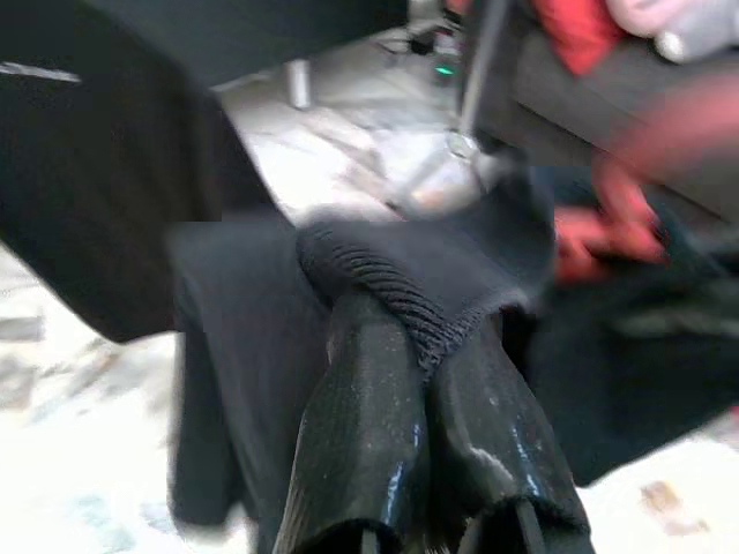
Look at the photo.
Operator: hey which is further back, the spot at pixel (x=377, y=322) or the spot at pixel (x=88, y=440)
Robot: The spot at pixel (x=88, y=440)
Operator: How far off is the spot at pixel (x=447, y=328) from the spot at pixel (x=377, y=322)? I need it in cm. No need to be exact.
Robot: Roughly 1 cm
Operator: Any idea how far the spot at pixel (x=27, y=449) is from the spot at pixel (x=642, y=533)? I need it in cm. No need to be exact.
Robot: Roughly 106 cm
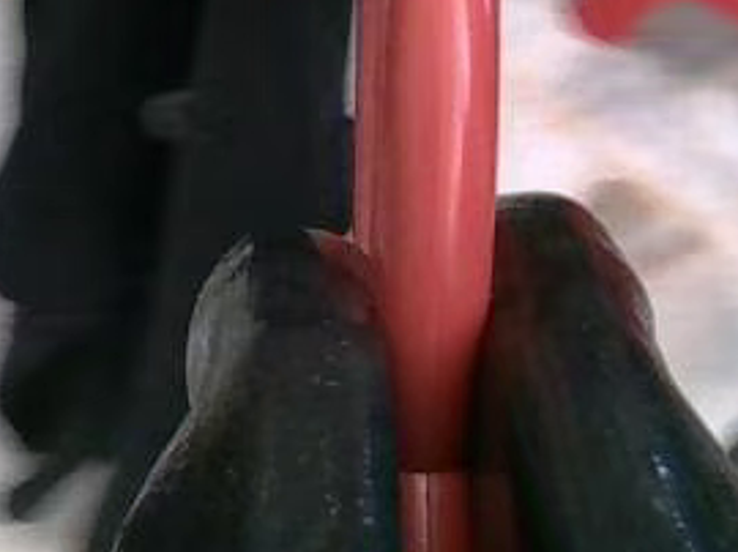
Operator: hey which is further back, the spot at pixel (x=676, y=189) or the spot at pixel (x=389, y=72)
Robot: The spot at pixel (x=676, y=189)
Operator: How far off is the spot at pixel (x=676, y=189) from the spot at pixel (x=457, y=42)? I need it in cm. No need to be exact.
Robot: Roughly 94 cm
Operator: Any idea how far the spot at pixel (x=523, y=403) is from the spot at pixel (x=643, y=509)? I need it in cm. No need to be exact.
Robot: Roughly 1 cm
